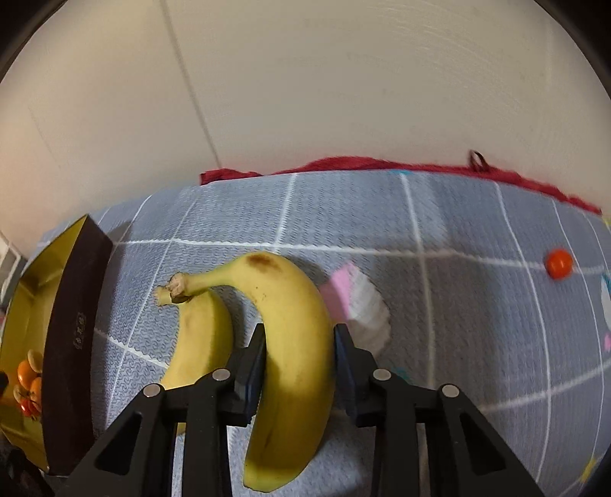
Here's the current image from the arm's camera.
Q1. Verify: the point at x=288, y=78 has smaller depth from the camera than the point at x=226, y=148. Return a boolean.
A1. true

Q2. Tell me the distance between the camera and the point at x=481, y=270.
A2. 128 millimeters

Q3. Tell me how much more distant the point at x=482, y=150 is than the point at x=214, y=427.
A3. 125 millimeters

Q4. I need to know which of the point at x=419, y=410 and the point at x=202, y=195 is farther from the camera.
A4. the point at x=202, y=195

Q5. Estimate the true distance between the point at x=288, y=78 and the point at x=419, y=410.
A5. 255 millimeters

